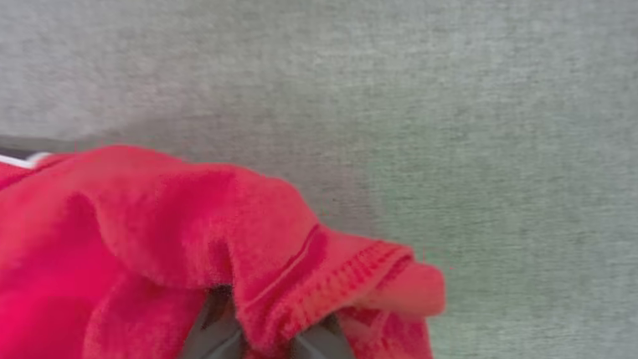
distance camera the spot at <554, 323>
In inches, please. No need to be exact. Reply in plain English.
The distance between the lens and the spot at <554, 323> is 5 inches.
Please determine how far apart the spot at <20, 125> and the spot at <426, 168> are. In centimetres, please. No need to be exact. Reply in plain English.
The real-world distance between the spot at <20, 125> and the spot at <426, 168> is approximately 13 centimetres.
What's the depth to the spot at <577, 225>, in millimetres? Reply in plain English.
The spot at <577, 225> lies at roughly 135 millimetres from the camera.
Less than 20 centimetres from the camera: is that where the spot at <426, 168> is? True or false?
true
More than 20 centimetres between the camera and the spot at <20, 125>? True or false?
false
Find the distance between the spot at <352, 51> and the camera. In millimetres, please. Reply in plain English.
The distance between the lens and the spot at <352, 51> is 126 millimetres.
